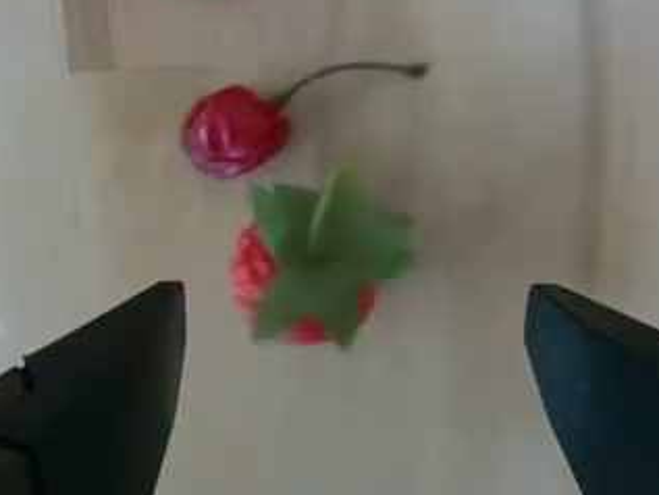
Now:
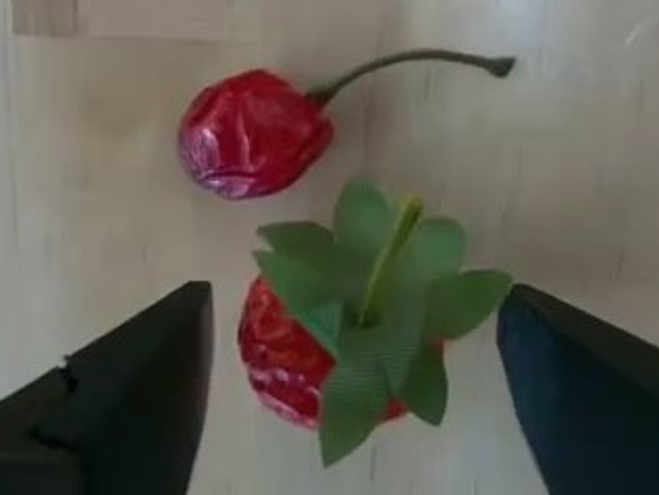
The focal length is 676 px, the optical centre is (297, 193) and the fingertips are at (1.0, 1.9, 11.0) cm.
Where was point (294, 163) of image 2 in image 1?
[261, 149]
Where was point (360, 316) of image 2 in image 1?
[310, 251]
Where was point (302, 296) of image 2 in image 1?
[272, 238]
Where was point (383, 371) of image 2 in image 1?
[330, 293]
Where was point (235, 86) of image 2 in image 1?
[217, 97]
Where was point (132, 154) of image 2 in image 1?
[153, 154]
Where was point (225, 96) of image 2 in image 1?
[210, 105]
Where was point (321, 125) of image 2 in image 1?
[280, 121]
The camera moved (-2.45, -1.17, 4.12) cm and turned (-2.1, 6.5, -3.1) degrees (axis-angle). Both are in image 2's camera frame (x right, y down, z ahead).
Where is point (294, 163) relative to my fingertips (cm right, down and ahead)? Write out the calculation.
Same point in image 1: (261, 149)
Lens distortion: small
With the camera's turn undone = (261, 149) rotated by (2.1, -6.5, 3.1) degrees = (186, 119)
Shift in x = 186 − 294 = -108 px
Pixels from centre = 186 − 297 = -111 px
Depth = (focal length × move right − pixels from centre × move ahead) ÷ shift = (676 × (-2.45) − (-111) × 4.12) ÷ (-108) = (-1656.2 − (-457.32)) ÷ (-108) = -1198.88 ÷ (-108) = 11.1 cm
Right of the camera = (x − centre x) × depth ÷ focal length = (294 − 297) × 11.1 ÷ 676 = 0.0 cm
Down from the camera = (y − centre y) × depth ÷ focal length = (163 − 193) × 11.1 ÷ 676 = -0.5 cm
From the fingertips = (right, down, depth) − fingertips = (0.0, -0.5, 11.1) − (1.0, 1.9, 11.0) = (-1.0, -2.4, 0.1) cm
If I closed now, would that point be between the fingertips? no
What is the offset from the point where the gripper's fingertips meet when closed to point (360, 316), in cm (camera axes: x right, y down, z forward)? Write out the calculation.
Same point in image 1: (310, 251)
Lens distortion: small
With the camera's turn undone = (310, 251) rotated by (2.1, -6.5, 3.1) degrees = (231, 225)
Shift in x = 231 − 360 = -129 px
Pixels from centre = 231 − 297 = -66 px
Depth = (focal length × move right − pixels from centre × move ahead) ÷ shift = (676 × (-2.45) − (-66) × 4.12) ÷ (-129) = (-1656.2 − (-271.92)) ÷ (-129) = -1384.28 ÷ (-129) = 10.7 cm
Right of the camera = (x − centre x) × depth ÷ focal length = (360 − 297) × 10.7 ÷ 676 = 1.0 cm
Down from the camera = (y − centre y) × depth ÷ focal length = (316 − 193) × 10.7 ÷ 676 = 1.9 cm
From the fingertips = (right, down, depth) − fingertips = (1.0, 1.9, 10.7) − (1.0, 1.9, 11.0) = (0.0, 0.0, -0.3) cm
If I closed now, would that point be between the fingertips? yes
